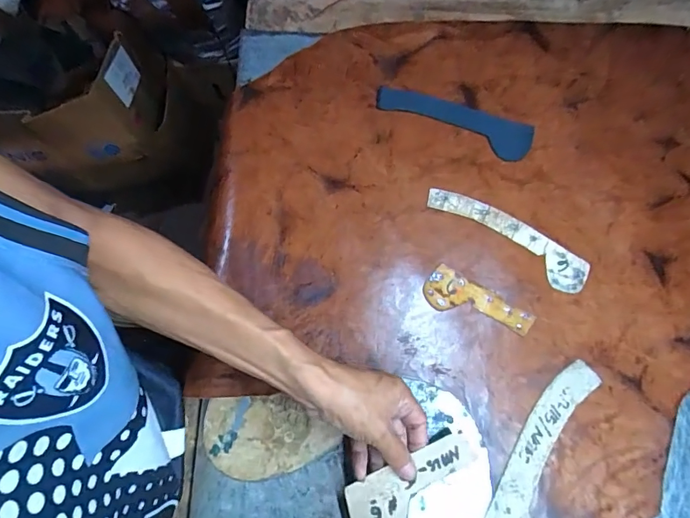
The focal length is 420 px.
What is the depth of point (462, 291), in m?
0.464
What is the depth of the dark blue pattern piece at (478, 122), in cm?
54.9
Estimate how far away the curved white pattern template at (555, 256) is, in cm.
49.8
